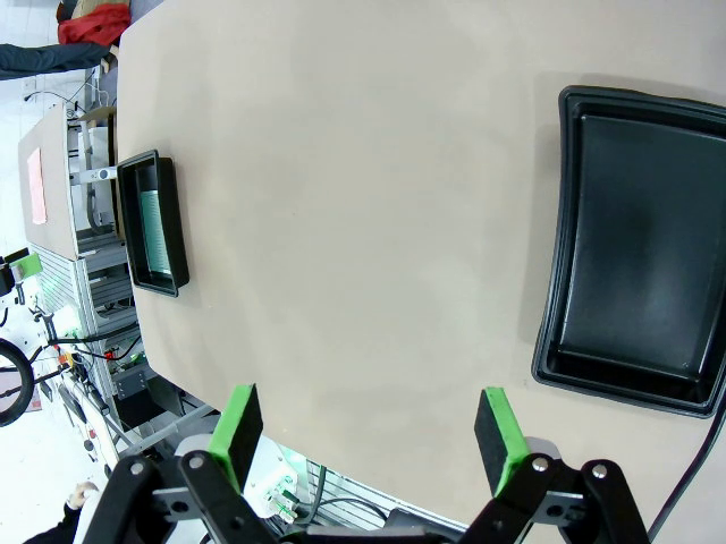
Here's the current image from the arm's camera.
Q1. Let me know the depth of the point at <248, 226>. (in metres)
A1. 0.414 meters

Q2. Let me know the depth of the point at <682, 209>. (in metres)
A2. 0.196 meters

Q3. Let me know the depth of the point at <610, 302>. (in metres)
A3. 0.238 meters

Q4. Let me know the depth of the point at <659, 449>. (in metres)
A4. 0.234 meters

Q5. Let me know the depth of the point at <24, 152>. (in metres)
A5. 1.529 meters

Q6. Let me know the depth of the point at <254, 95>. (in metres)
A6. 0.365 meters

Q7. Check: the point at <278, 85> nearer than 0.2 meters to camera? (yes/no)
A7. no

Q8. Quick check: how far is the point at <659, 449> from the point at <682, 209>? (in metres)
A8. 0.181 meters

